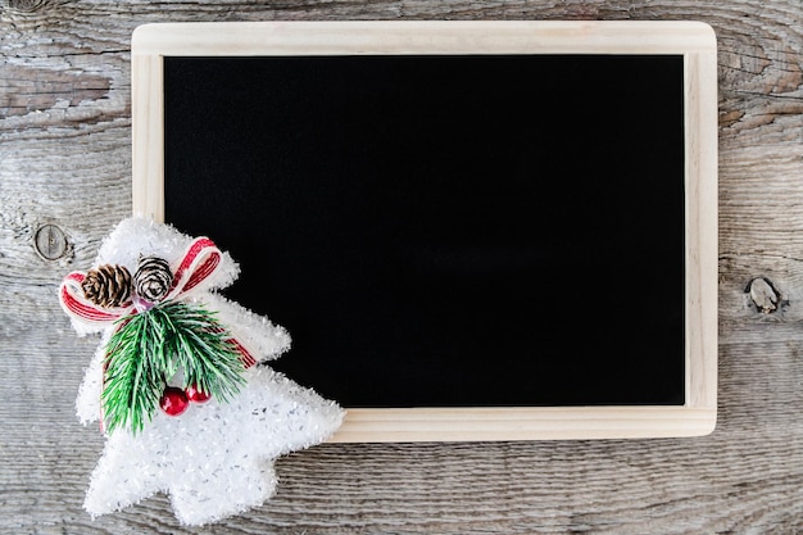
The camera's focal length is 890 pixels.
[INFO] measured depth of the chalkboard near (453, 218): 17.7 in
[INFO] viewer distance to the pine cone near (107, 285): 16.0 in
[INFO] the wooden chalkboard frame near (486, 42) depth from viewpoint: 17.6 in
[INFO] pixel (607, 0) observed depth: 18.3 in
